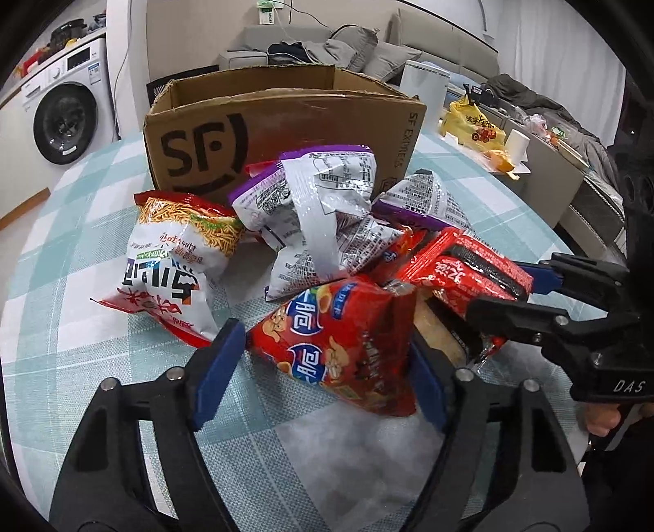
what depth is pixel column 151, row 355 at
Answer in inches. 6.1 in
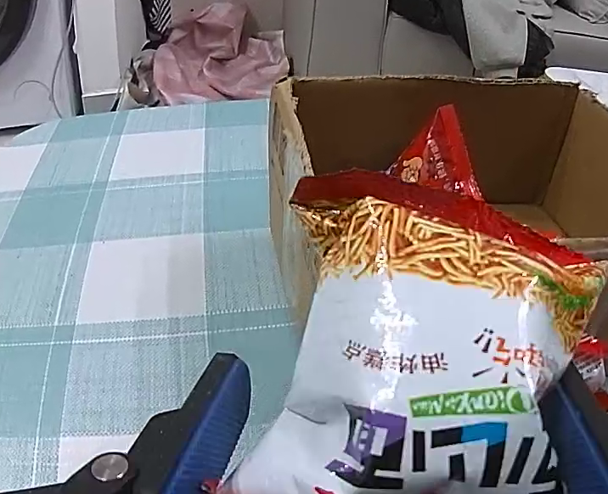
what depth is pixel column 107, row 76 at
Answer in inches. 75.6 in
